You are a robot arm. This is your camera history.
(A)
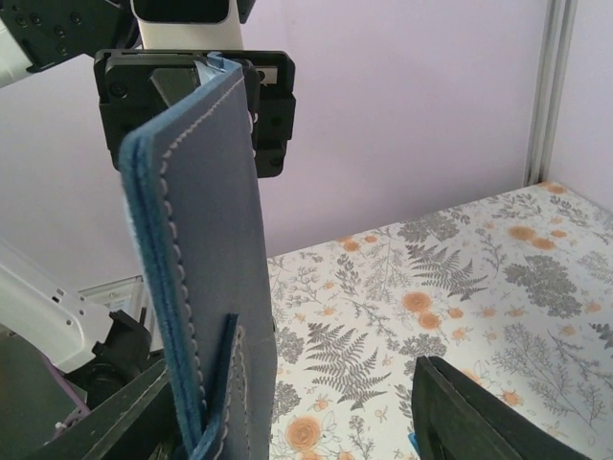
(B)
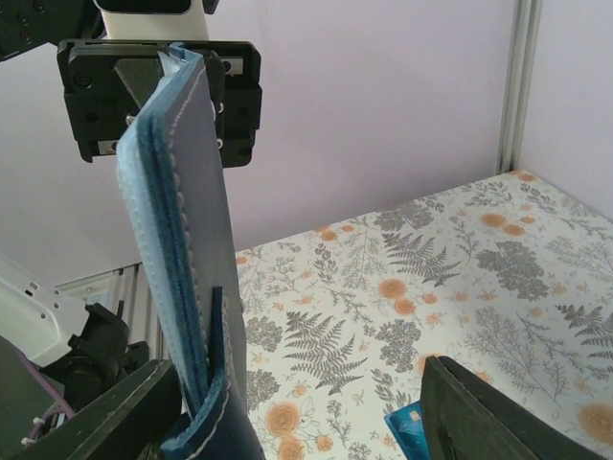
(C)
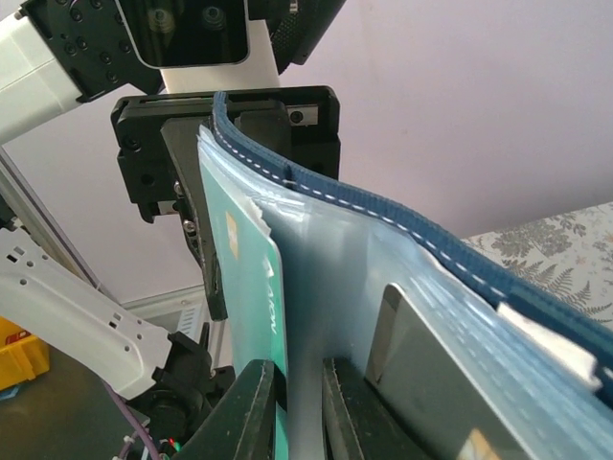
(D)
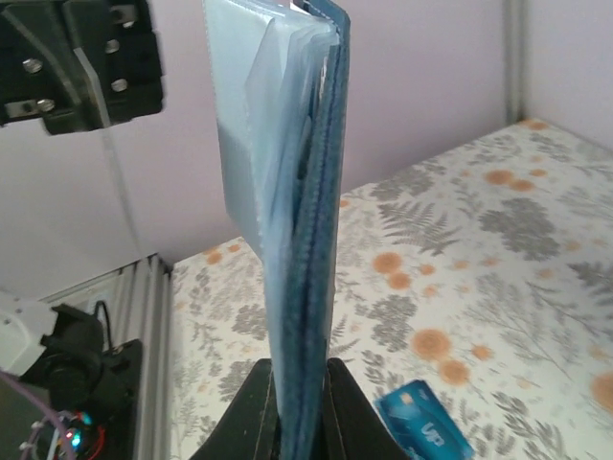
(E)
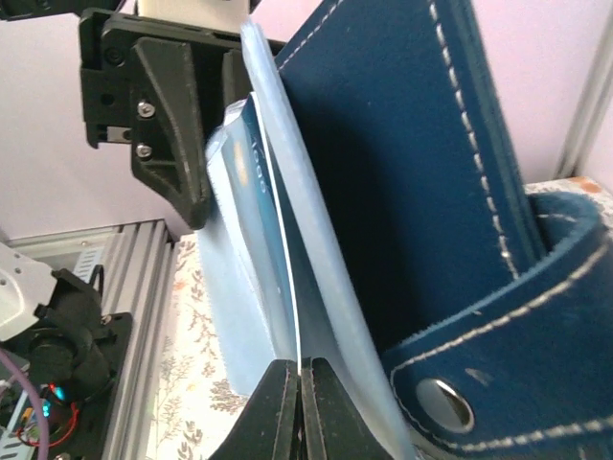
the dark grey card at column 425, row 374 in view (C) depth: 62 mm.
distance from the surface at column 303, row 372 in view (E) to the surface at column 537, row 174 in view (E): 805 mm.
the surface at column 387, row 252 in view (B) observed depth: 695 mm.
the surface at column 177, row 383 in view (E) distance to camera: 475 mm.
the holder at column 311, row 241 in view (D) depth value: 69 mm.
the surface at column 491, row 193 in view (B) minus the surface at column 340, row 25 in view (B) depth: 143 mm.
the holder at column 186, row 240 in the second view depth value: 63 mm.
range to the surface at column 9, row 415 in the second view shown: 540 mm.
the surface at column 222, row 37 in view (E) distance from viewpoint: 187 mm.
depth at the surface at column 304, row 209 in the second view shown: 800 mm.
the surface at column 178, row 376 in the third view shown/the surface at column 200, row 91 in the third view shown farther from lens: The surface at column 178, row 376 in the third view shown.
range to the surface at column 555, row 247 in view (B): 640 mm.
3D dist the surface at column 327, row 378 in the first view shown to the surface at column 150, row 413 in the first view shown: 488 mm.
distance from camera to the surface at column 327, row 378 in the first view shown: 530 mm.
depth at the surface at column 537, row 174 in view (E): 756 mm.
